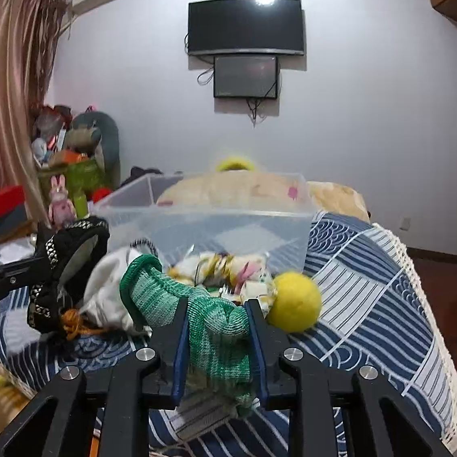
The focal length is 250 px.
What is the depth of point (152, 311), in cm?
12.6
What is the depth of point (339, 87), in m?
1.168
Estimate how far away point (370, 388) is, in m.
0.054
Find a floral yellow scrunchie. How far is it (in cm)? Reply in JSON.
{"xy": [223, 270], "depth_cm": 19.6}
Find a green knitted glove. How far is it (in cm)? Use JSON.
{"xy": [211, 322], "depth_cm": 10.2}
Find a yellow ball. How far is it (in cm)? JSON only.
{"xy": [294, 302], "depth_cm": 17.1}
